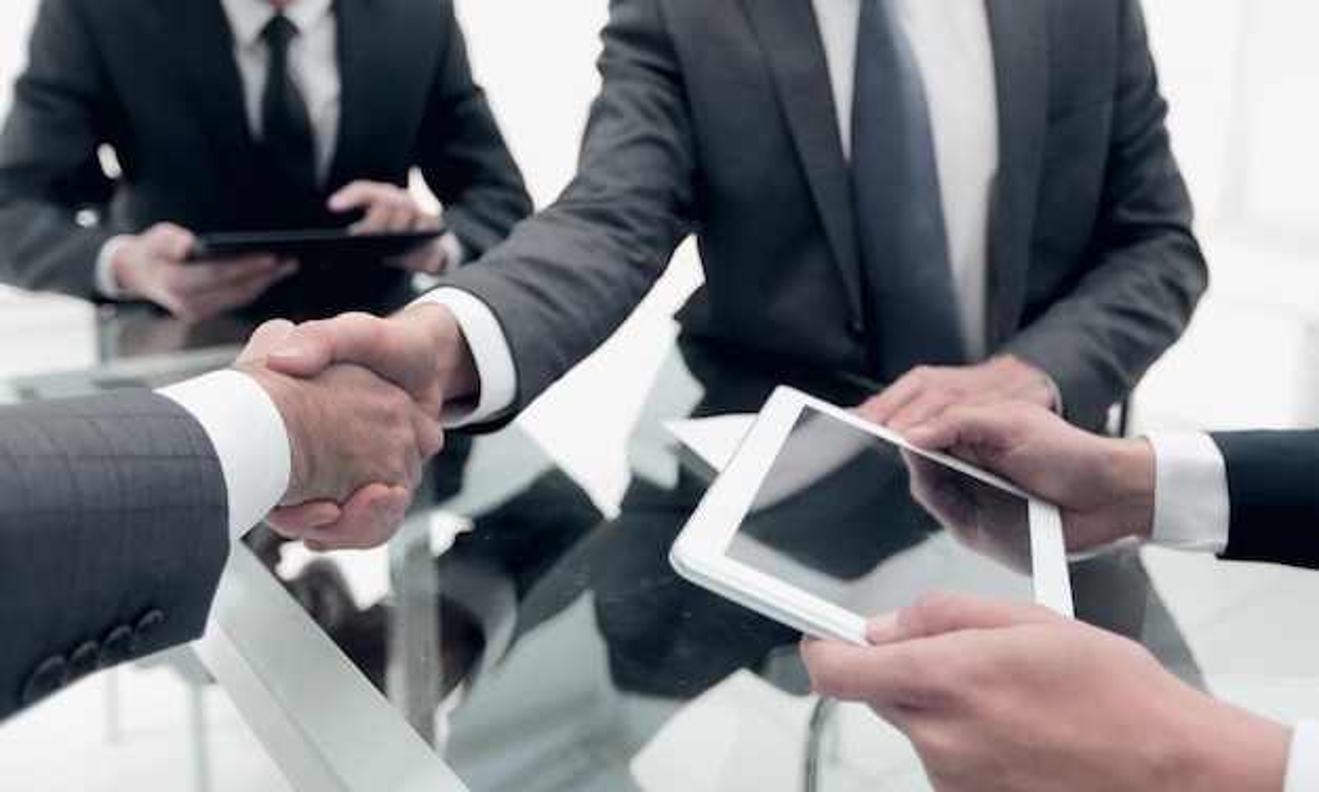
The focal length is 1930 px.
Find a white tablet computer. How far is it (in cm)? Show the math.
Position in the image: (860, 525)
Edges: (696, 508), (1062, 546)
Size in the image = √((1062 - 696)² + (546 - 508)²) = 368 px
Real size ≈ 20.6 cm
Depth = focal length × real size / size in the image = 1930 × 20.6 / 368 = 108.0 cm
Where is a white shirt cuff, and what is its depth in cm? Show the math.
Position in the image: (241, 441)
Edges: (213, 373), (268, 510)
Size in the image = √((268 - 213)² + (510 - 373)²) = 148 px
Real size ≈ 8.7 cm
Depth = focal length × real size / size in the image = 1930 × 8.7 / 148 = 113.5 cm
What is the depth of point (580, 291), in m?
1.433
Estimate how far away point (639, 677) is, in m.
1.095
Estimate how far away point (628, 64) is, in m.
1.585
